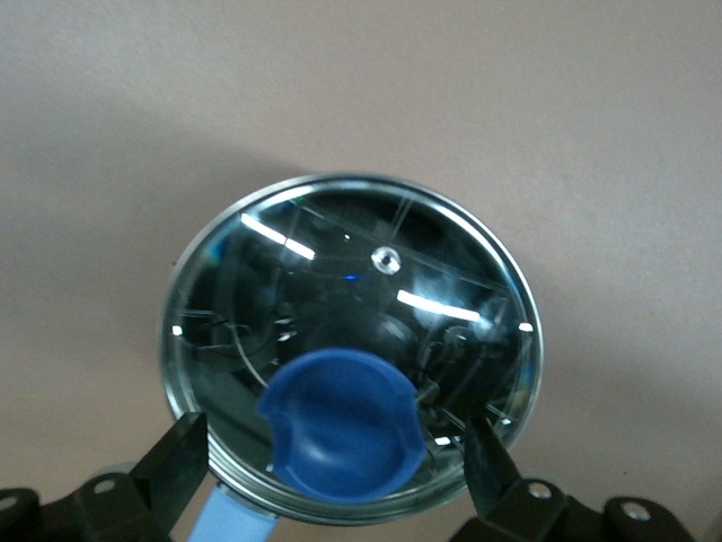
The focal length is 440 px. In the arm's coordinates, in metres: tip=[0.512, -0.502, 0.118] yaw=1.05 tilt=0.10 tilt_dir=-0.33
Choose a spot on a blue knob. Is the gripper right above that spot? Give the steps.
Blue knob: pixel (344, 424)
Spot straight below the gripper: (337, 441)
Gap right in the picture ≈ 0.003 m
Gap up in the picture ≈ 0.012 m
Picture right, in the arm's axes = (cos(yaw), sin(yaw)) = (cos(1.05), sin(1.05)) = (0.498, 0.867)
Picture up, in the arm's axes = (-sin(yaw), cos(yaw)) = (-0.867, 0.498)
Move = gap right × picture right + gap up × picture up = 0.003 × (0.498, 0.867) + 0.012 × (-0.867, 0.498) = (-0.009, 0.009) m
New position = tip + move = (0.512, -0.502) + (-0.009, 0.009) = (0.503, -0.493) m
Distance to move = √((-0.009)² + 0.009²) = 0.013 m
Lined up (within 0.02 m)? 0.013 < 0.02, so yes
